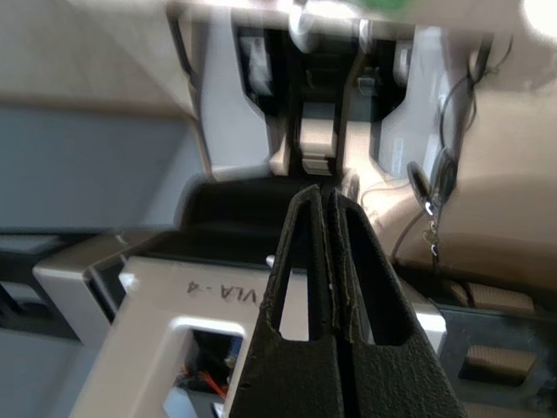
### Depth to the spot at pixel column 479, row 324, please. [inches]
13.6 inches

### Is the spot at pixel column 41, row 253 nearer the camera than the spot at pixel column 99, row 165 is? Return a boolean.
true

### How far away does the spot at pixel column 513, row 359 sit from the point where this was shot? [inches]
14.2 inches

### i need the depth for the spot at pixel column 132, row 183
[inches]
49.5 inches

### Measure how far the spot at pixel column 41, row 253 and the spot at pixel column 479, row 324 are from each other. [inches]
15.2 inches

### How far apart are the spot at pixel column 49, row 51 and the spot at pixel column 302, row 6 in real space, point to point? [inches]
53.4 inches

### Find the depth of the spot at pixel column 49, row 51. [inches]
53.6 inches

